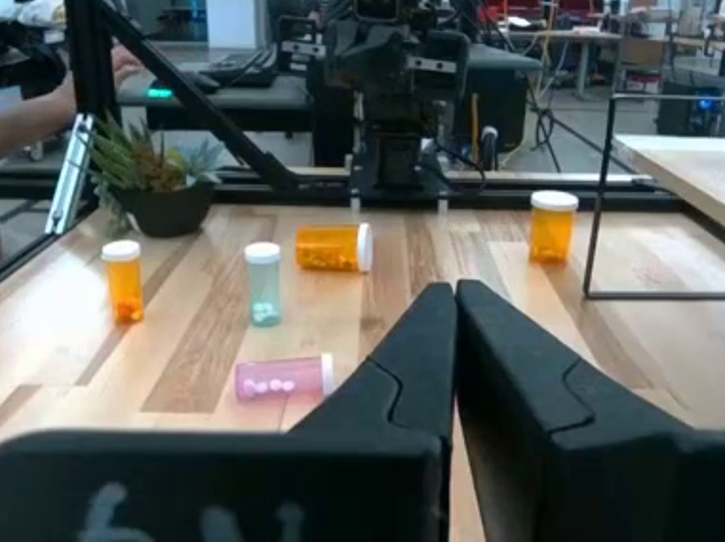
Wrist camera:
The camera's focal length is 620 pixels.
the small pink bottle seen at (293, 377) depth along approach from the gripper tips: 261 millimetres.
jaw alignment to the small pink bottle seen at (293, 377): Left 83 millimetres and down 208 millimetres.
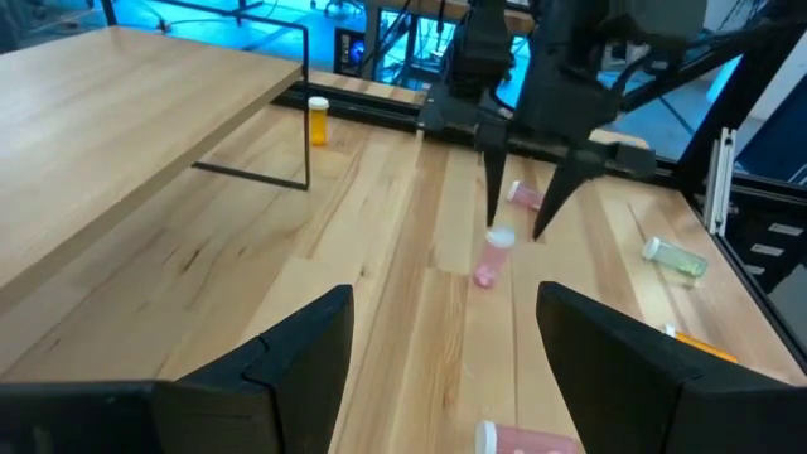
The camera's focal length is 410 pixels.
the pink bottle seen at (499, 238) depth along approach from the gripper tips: 249 millimetres.
